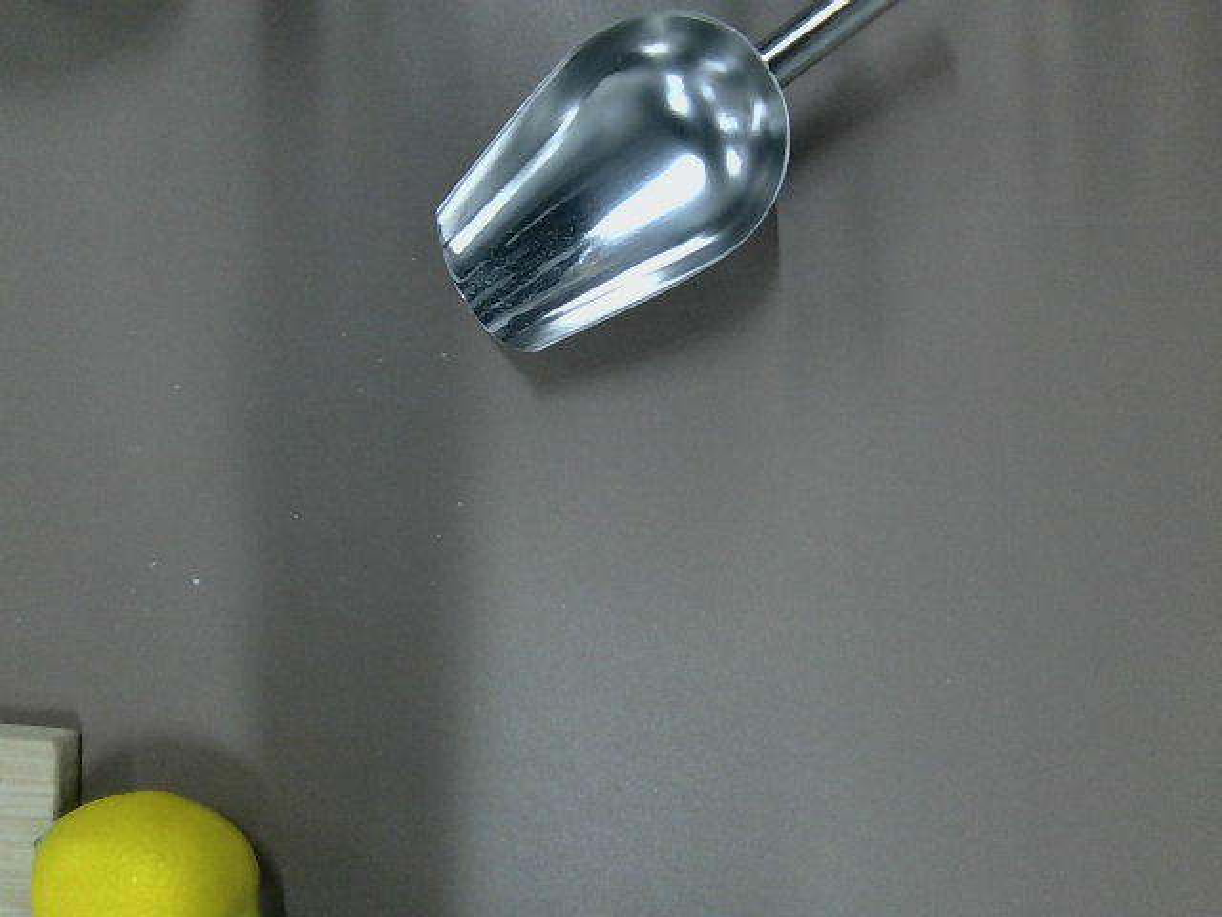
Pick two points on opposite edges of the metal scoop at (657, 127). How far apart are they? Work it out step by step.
Real size ≈ 9.6 cm
Opposite edges: (585, 44), (751, 236)
Apparent size = √((751 − 585)² + (236 − 44)²) = 254 px
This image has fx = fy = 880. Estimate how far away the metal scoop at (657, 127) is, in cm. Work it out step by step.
Distance = focal length × real size ÷ apparent size = 880 × 9.6 ÷ 254 = 33.3 cm
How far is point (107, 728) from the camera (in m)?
0.379
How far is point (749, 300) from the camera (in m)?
0.369
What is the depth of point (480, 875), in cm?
37.6
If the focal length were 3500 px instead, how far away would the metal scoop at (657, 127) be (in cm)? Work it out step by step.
Distance = focal length × real size ÷ apparent size = 3500 × 9.6 ÷ 254 = 132.3 cm
